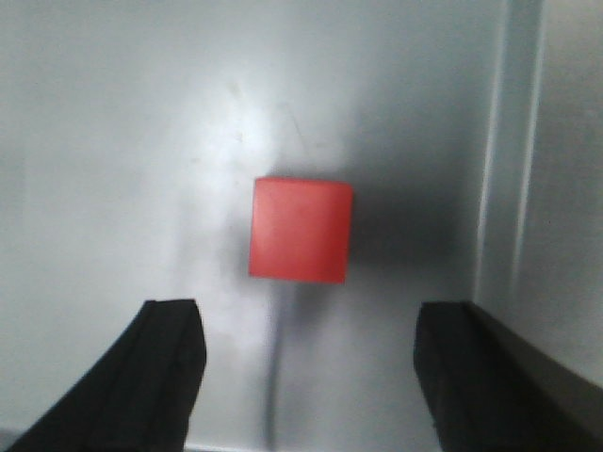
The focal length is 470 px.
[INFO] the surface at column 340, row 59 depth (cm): 20.1
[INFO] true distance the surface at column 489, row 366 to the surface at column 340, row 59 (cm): 14.7
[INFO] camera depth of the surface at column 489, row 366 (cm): 9.2
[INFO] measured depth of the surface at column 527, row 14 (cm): 19.7
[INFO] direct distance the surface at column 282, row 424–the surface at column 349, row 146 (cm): 13.1
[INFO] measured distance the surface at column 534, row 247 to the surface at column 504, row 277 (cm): 1.9
